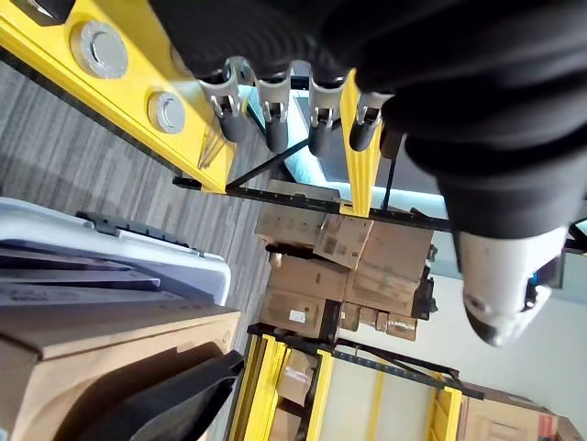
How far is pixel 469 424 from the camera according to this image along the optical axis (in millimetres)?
1516

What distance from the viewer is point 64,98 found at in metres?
0.56

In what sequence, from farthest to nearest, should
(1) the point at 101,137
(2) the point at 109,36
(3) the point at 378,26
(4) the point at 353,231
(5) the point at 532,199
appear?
(4) the point at 353,231 > (1) the point at 101,137 > (2) the point at 109,36 > (5) the point at 532,199 > (3) the point at 378,26

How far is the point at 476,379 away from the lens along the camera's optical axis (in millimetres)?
1770

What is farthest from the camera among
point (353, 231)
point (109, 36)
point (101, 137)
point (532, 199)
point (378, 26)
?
point (353, 231)

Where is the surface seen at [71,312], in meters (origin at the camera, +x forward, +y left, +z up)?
(0.223, 0.177, -0.059)

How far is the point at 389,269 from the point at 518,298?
48.70 inches

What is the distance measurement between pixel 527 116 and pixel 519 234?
2.07 inches

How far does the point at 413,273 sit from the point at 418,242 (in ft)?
0.53

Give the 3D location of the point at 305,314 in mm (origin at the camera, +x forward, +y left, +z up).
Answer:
(1683, -44, -457)

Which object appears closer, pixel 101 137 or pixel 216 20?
pixel 216 20

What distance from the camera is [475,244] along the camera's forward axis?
12.3 cm

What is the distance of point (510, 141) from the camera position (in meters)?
0.08

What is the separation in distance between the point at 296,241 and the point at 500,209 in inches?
50.90

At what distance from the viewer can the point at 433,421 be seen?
1720 millimetres

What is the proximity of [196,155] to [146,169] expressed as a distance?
14.3 cm

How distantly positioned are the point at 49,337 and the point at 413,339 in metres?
1.82

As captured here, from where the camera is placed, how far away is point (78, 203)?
0.63 m

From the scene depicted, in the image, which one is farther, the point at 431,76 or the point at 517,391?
the point at 517,391

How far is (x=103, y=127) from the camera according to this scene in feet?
2.12

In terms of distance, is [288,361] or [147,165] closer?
[147,165]

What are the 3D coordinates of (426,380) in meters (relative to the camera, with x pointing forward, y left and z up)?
(1.502, -0.672, -0.754)

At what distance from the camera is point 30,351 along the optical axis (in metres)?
0.17
